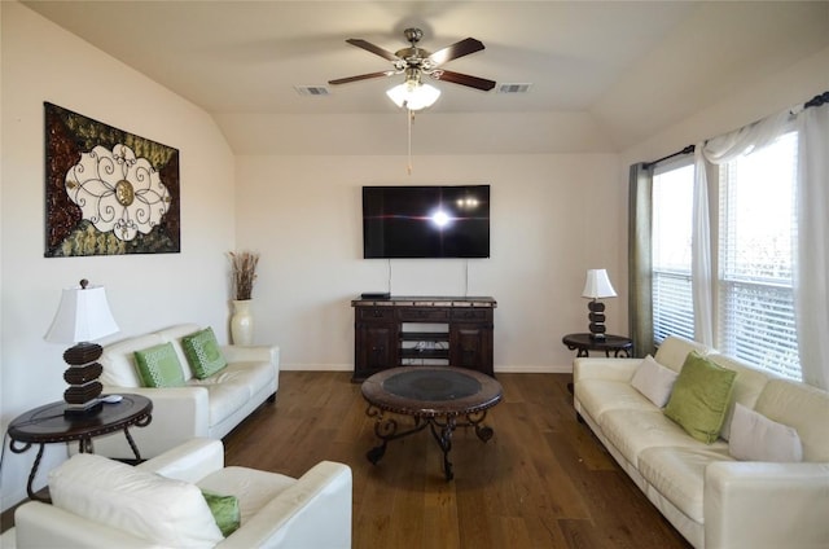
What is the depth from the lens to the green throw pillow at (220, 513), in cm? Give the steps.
Edges: (202, 489), (224, 537)
Actual size across the view ≈ 18.6 cm
Size in pixels = √((224 − 202)² + (537 − 489)²) = 53 px
Focal length ≈ 410 px
Depth = focal length × actual size ÷ size in pixels = 410 × 18.6 ÷ 53 = 143.9 cm
